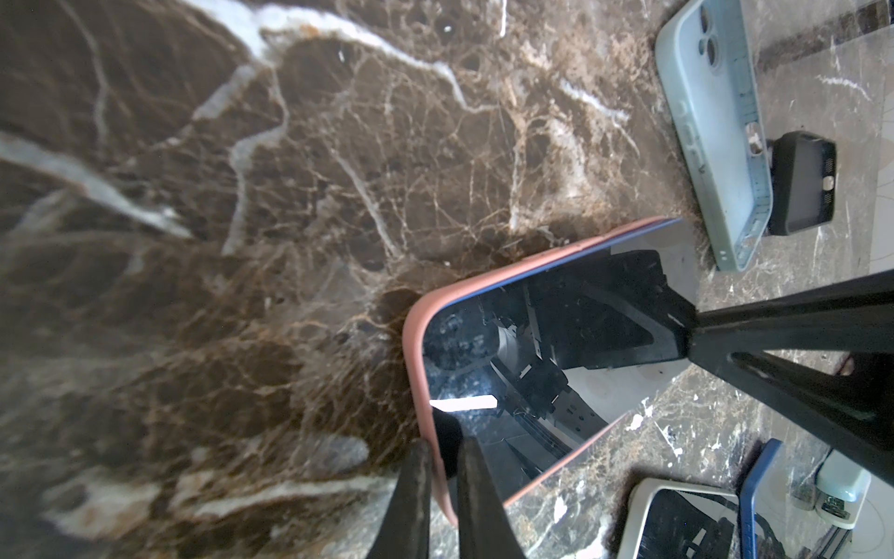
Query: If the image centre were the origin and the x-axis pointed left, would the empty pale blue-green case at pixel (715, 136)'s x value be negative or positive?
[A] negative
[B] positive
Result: [A]
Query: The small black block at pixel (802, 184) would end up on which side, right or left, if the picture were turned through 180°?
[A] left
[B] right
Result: [A]
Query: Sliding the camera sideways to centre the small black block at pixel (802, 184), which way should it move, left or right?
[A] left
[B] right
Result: [B]
